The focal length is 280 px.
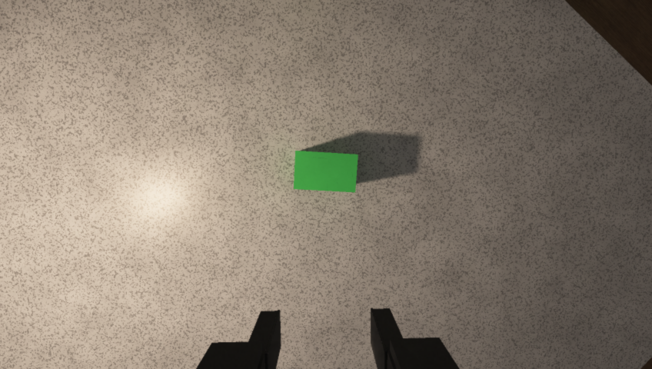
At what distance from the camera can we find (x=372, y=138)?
395mm

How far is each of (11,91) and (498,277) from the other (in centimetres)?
73.5

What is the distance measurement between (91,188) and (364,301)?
1.394 ft

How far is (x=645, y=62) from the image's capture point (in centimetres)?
119.1

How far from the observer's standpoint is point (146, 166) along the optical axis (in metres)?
0.388

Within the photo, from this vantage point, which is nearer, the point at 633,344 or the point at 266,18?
the point at 266,18

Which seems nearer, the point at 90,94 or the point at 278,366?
the point at 90,94

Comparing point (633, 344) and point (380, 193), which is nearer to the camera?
point (380, 193)

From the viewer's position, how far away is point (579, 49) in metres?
0.391

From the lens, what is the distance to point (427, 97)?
1.282ft

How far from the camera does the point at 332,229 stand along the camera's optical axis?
40.8 centimetres

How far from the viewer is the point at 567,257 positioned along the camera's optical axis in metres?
0.427

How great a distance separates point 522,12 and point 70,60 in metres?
0.612

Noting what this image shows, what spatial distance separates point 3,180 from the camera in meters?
0.383

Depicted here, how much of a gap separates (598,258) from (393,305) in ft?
1.065

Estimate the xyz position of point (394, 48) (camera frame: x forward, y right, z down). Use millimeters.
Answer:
(381, 93, -187)

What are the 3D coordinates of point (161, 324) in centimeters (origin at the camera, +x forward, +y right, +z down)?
(41.6, -24.6, 20.9)
